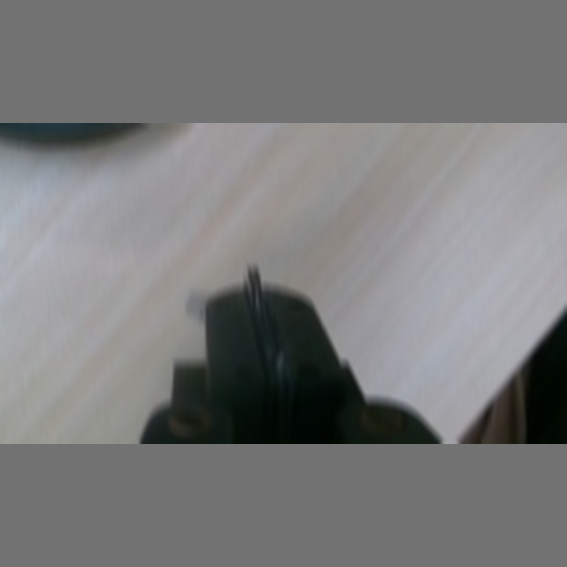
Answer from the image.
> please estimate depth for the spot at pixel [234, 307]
4.7 in.
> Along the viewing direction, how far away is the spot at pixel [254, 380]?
3.3 in.
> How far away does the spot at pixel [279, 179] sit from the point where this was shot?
8.5 in.
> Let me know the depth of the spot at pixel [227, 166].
8.3 in.
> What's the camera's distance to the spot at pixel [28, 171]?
7.5 in.
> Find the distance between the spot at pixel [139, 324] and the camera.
8.1 in.
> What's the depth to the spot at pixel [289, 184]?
8.6 in.
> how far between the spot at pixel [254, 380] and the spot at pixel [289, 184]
5.7 in.
